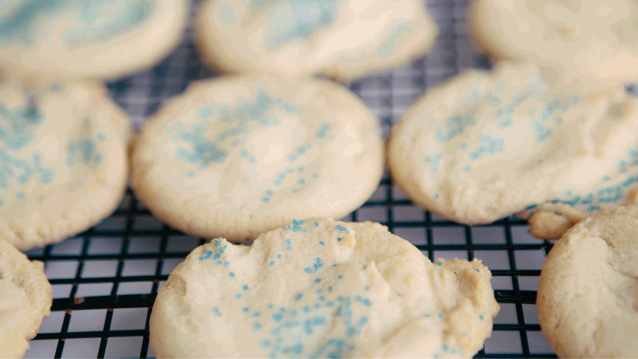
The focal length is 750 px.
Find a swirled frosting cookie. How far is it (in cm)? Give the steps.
Location: (321, 298)
Endpoints: (155, 301), (492, 295)
Span in the image = √((492 − 155)² + (301 − 295)²) = 337 px
Real span ≈ 7.7 cm
Depth = focal length × real span ÷ span in the image = 750 × 7.7 ÷ 337 = 17.1 cm
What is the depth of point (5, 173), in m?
0.208
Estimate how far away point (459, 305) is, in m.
0.170
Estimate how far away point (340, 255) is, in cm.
17.9
